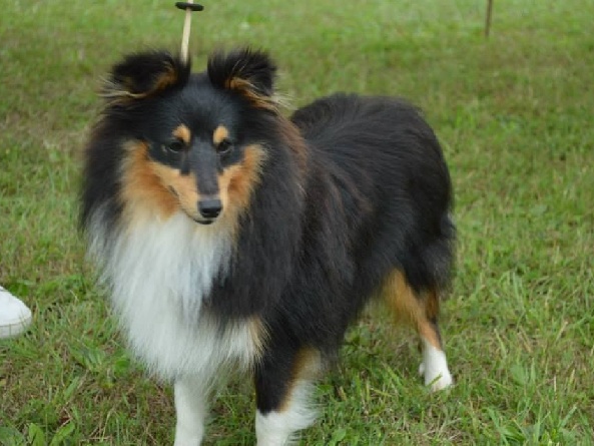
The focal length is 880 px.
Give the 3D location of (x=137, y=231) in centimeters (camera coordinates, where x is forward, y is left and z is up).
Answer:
(266, 48, -2)

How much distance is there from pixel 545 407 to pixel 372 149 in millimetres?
1186

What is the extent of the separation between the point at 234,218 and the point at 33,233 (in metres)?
2.39

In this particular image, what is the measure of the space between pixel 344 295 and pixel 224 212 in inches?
28.5

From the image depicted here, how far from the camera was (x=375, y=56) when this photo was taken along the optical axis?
900 cm

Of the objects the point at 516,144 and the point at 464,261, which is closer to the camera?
the point at 464,261

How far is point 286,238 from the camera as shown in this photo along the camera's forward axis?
2.72 m

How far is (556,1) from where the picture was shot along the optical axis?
12542 mm

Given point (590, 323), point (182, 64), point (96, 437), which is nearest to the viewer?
point (182, 64)

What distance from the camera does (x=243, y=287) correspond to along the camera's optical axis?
270 cm

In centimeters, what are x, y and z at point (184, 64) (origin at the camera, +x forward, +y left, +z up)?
(262, 33, 47)

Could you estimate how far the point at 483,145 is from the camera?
6369 mm

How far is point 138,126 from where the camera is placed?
8.63 feet

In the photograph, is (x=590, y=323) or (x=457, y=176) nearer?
(x=590, y=323)

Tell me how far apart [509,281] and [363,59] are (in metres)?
4.93

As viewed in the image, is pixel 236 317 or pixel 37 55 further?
pixel 37 55

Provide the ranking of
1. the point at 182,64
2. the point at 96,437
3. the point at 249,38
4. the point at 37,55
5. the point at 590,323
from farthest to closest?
the point at 249,38 > the point at 37,55 > the point at 590,323 > the point at 96,437 > the point at 182,64

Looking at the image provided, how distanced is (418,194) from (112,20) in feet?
25.0

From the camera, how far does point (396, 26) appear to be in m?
10.9

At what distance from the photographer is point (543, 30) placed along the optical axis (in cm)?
1044

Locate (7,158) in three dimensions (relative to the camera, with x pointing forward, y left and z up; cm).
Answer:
(577, 189, 42)

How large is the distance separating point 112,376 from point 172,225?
120 centimetres

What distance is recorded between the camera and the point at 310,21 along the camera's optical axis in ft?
36.5
